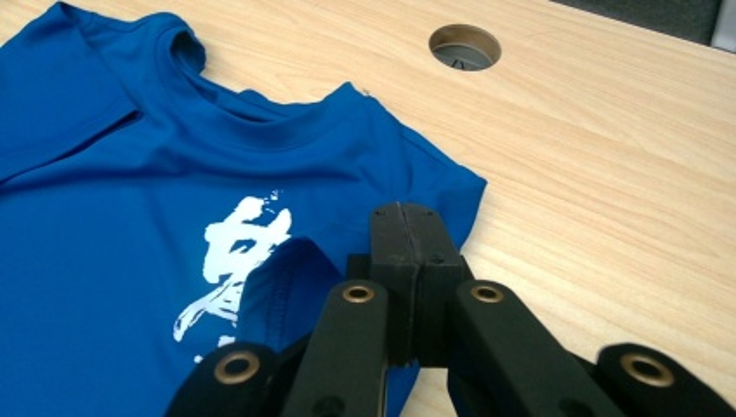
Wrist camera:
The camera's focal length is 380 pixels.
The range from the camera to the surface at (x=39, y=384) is 0.151 m.
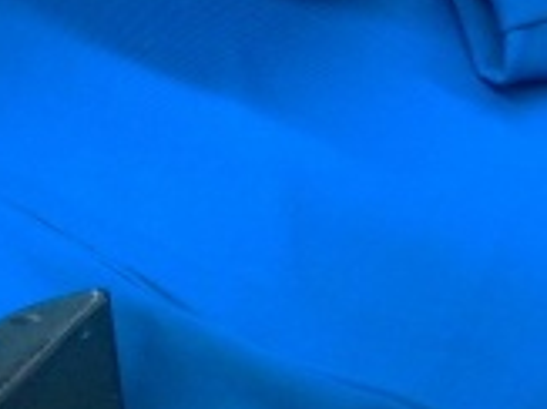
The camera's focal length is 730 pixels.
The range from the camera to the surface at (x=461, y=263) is 0.096 m.
